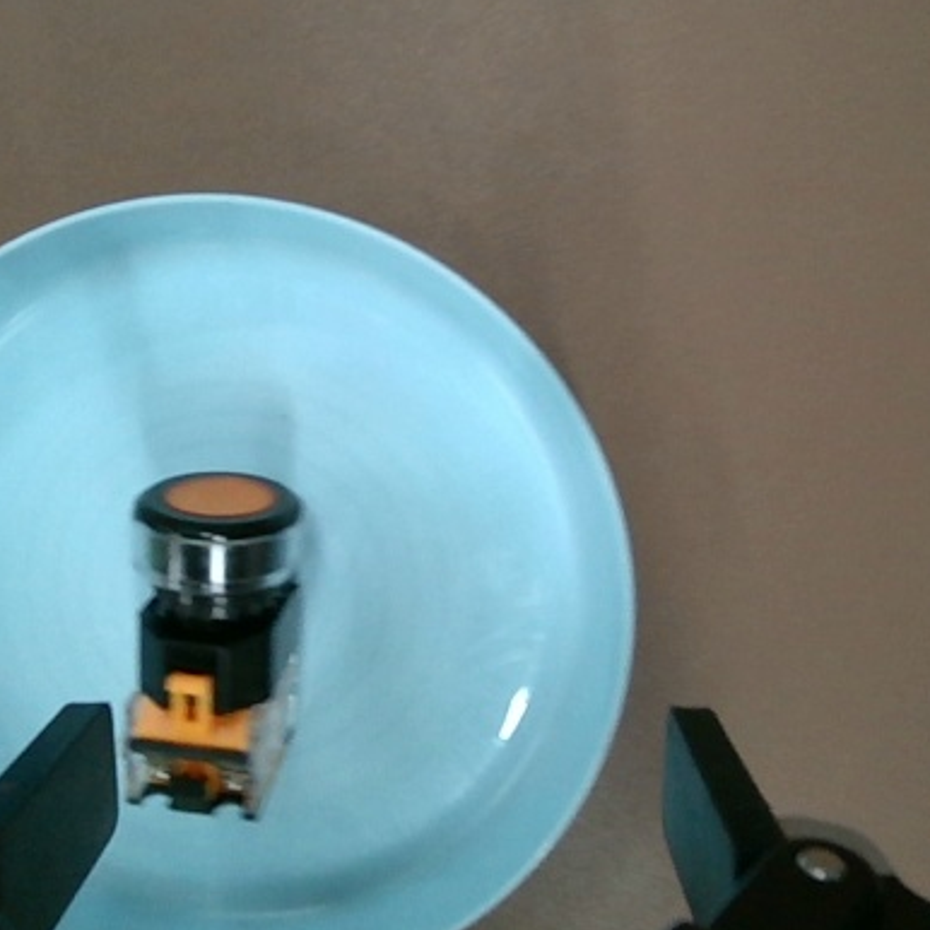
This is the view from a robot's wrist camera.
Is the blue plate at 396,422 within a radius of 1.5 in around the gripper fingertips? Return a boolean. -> False
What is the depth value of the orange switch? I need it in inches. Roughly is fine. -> 8 in.
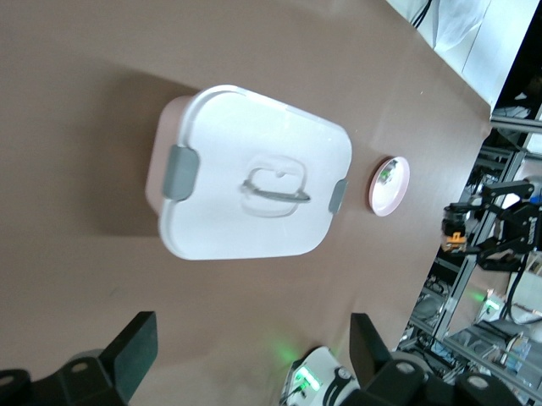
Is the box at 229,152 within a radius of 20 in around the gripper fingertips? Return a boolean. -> True
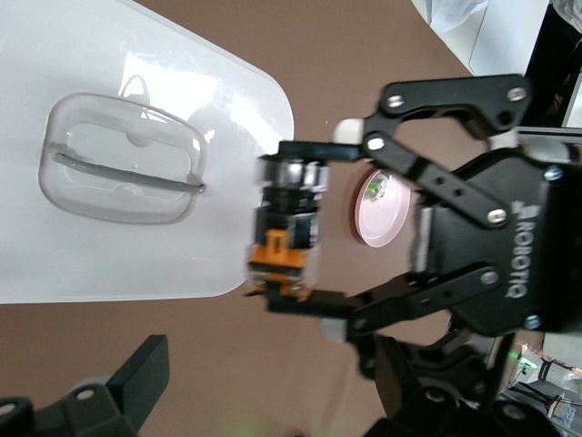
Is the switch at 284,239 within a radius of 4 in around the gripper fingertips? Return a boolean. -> True
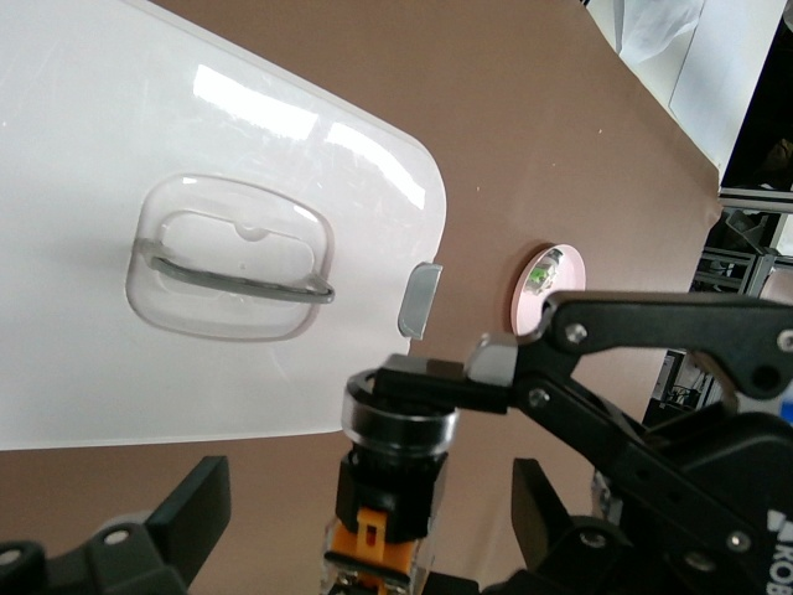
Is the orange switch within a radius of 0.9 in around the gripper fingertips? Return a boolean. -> True
